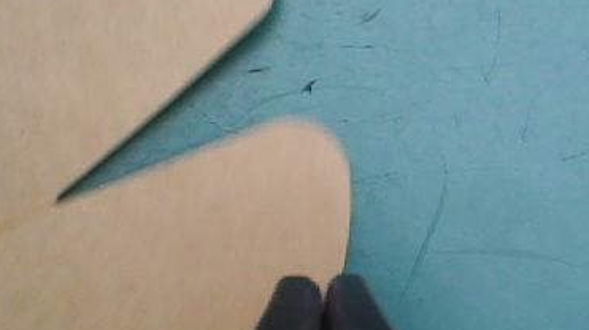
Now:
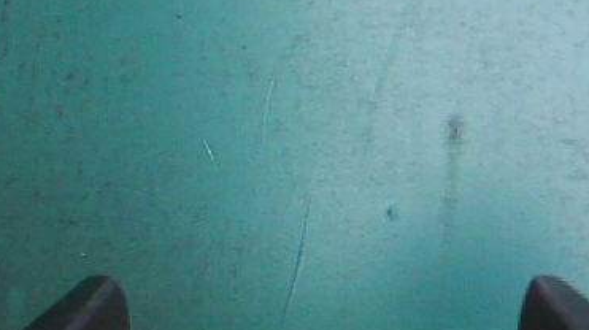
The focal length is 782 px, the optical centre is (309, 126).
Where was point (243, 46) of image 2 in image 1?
out of view
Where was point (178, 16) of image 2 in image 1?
out of view
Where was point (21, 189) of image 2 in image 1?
out of view
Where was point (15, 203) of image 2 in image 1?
out of view
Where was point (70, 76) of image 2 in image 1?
out of view
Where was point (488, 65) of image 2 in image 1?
out of view
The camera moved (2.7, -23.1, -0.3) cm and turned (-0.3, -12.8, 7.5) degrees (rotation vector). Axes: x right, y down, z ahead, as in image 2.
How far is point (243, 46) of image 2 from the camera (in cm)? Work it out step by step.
Match in image 1: out of view, so can't triangulate
Estimated depth ~ 30.8 cm
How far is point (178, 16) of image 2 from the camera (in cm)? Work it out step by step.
Match in image 1: out of view, so can't triangulate
Estimated depth ~ 31.6 cm
